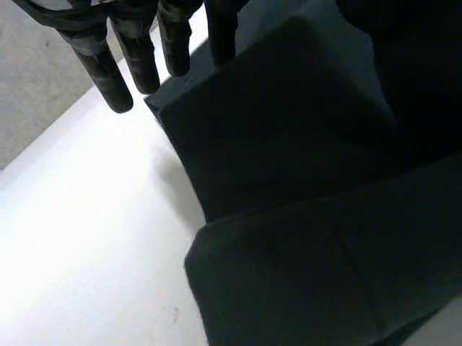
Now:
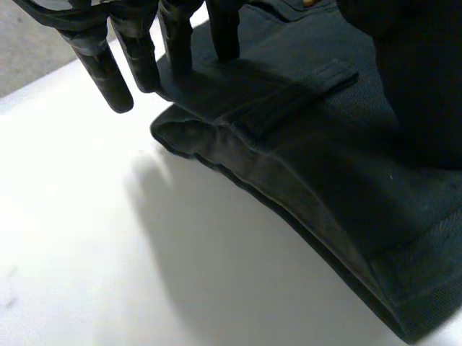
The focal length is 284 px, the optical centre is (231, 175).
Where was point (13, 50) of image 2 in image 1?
[47, 77]
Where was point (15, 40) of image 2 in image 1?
[47, 66]
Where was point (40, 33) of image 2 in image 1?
[69, 54]
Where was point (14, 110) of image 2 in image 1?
[67, 136]
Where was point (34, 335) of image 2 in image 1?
out of view
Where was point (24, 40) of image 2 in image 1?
[55, 64]
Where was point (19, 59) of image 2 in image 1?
[54, 86]
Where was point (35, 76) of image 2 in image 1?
[73, 99]
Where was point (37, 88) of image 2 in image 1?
[80, 109]
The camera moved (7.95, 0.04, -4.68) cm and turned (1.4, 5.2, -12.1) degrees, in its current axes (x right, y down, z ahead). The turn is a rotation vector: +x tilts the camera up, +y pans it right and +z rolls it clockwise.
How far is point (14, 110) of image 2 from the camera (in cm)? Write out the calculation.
Match in image 1: (67, 136)
Lens distortion: small
Corrected for the turn = (67, 136) rotated by (-1.4, -5.2, 12.1) degrees = (44, 103)
Shift in x = 44 - 14 = 30 px
Pixels from centre = 44 - 231 = -187 px
Depth = (focal length * move right - pixels from centre * move ahead) / shift = (284 * 7.95 - (-187) * (-4.68)) / 30 = (2257.8 - 875.16) / 30 = 1382.64 / 30 = 46.1 cm
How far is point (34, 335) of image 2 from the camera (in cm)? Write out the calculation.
Match in image 1: out of view, so can't triangulate
Depth by eye: about 12.9 cm
